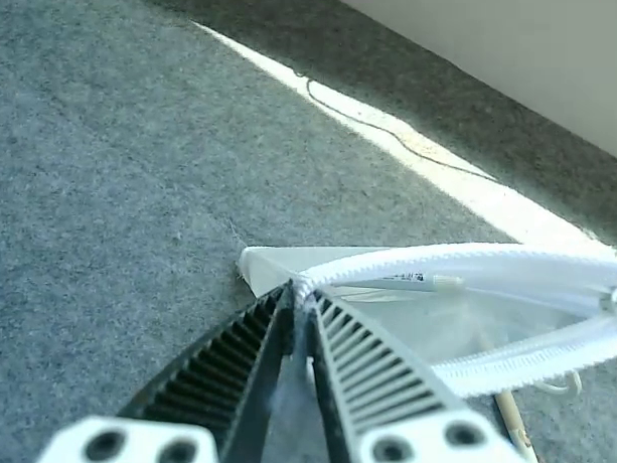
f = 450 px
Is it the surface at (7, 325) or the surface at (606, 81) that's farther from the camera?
the surface at (606, 81)

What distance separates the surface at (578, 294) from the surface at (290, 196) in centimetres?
around 23.6 centimeters

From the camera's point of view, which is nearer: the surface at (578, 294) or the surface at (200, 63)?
the surface at (578, 294)

